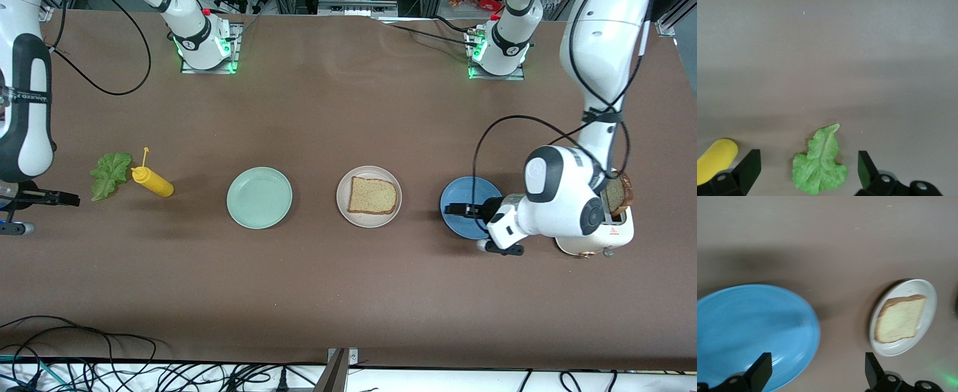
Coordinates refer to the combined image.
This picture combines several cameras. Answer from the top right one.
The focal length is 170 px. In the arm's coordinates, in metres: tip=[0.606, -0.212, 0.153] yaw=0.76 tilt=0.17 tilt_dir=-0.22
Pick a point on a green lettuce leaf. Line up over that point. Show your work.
Green lettuce leaf: at (820, 161)
Going straight down, the gripper lands at: (807, 104)
Offset right in the image ≈ 0.023 m
Offset up in the image ≈ -0.121 m
Image right, in the arm's axes = (cos(yaw), sin(yaw)) = (cos(0.76), sin(0.76)) = (0.725, 0.689)
Image up, in the arm's axes = (-sin(yaw), cos(yaw)) = (-0.689, 0.725)
Move = offset right · image right + offset up · image up = 0.023 · (0.725, 0.689) + (-0.121) · (-0.689, 0.725) = (0.100, -0.072) m
Goal = tip + move = (0.606, -0.212) + (0.100, -0.072) = (0.706, -0.284) m
Length of the move = √(0.100² + (-0.072)²) = 0.123 m
Lined up before the move (within 0.02 m)? 0.123 ≥ 0.02, so no
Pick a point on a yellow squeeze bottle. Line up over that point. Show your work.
Yellow squeeze bottle: at (711, 159)
Going straight down, the gripper lands at: (807, 104)
Offset right in the image ≈ -0.158 m
Offset up in the image ≈ -0.069 m
Image right, in the arm's axes = (cos(yaw), sin(yaw)) = (cos(0.76), sin(0.76)) = (0.725, 0.689)
Image up, in the arm's axes = (-sin(yaw), cos(yaw)) = (-0.689, 0.725)
Move = offset right · image right + offset up · image up = -0.158 · (0.725, 0.689) + (-0.069) · (-0.689, 0.725) = (-0.067, -0.159) m
Goal = tip + move = (0.606, -0.212) + (-0.067, -0.159) = (0.539, -0.371) m
Length of the move = √((-0.067)² + (-0.159)²) = 0.173 m
Lined up before the move (within 0.02 m)? 0.173 ≥ 0.02, so no
